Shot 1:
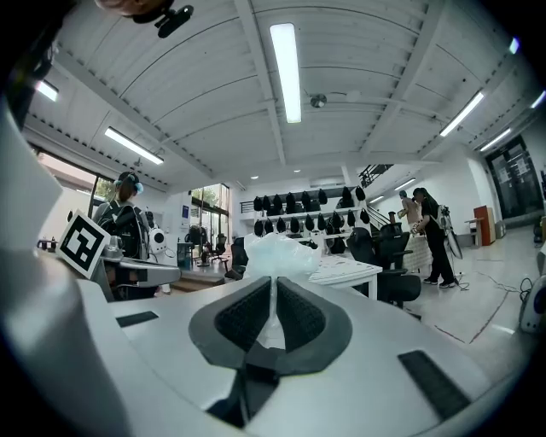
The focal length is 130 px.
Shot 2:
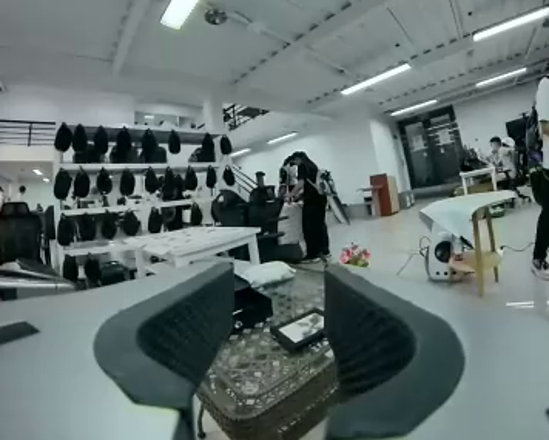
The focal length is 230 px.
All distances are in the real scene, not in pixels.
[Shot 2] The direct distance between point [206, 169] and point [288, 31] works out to 1.99 meters.
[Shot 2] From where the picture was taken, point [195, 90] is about 3.04 meters away.
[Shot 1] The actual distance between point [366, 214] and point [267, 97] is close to 2.26 meters.
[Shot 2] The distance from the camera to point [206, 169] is 2.77 meters.
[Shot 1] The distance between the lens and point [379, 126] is 1.72 meters.
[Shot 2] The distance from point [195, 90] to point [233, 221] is 2.28 meters.
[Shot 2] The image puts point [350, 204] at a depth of 5.24 meters.
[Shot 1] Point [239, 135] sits 2.12 meters from the camera.
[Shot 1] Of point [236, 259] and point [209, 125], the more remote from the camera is point [236, 259].
